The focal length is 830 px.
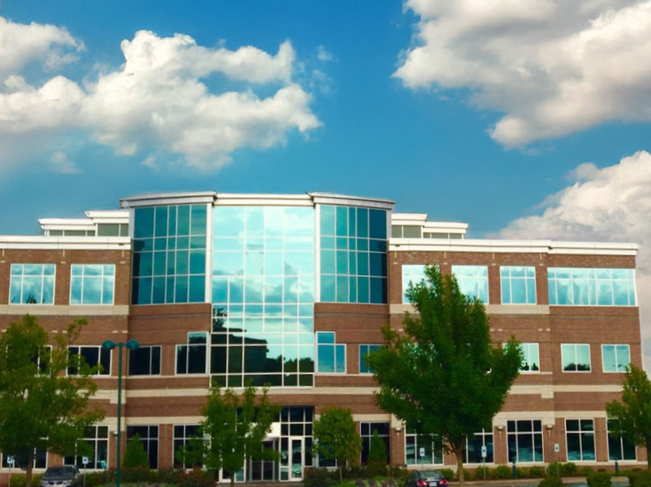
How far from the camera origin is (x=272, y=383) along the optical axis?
50.0 metres

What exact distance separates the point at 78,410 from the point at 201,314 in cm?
1388

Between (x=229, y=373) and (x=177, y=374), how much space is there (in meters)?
3.17

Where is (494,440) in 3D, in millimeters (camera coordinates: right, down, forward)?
(10486, 12249, 51812)

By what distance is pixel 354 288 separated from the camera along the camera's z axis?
171ft

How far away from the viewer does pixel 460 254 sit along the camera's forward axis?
176ft

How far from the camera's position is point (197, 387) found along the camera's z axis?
50.1m

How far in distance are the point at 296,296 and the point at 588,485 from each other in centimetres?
1995

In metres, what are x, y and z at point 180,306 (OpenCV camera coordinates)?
(-8.84, 3.84, 50.94)

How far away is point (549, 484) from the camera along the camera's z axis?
126ft

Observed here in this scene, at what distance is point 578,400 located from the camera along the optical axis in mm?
53719

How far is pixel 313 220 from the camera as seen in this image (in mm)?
52375

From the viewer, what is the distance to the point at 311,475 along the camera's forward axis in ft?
149

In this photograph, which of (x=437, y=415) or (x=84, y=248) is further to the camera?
(x=84, y=248)

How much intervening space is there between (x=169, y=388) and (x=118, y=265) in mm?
8265

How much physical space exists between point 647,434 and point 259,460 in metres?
21.7

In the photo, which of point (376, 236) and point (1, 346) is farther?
point (376, 236)

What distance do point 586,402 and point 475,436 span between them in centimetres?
788

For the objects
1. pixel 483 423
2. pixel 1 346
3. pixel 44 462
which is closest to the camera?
pixel 483 423

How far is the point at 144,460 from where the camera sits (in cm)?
4725

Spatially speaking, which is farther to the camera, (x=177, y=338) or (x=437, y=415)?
(x=177, y=338)

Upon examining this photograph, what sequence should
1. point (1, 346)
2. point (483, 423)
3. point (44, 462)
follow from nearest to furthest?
point (483, 423) < point (1, 346) < point (44, 462)

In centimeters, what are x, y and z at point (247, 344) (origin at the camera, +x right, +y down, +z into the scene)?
(-475, 611, 5056)
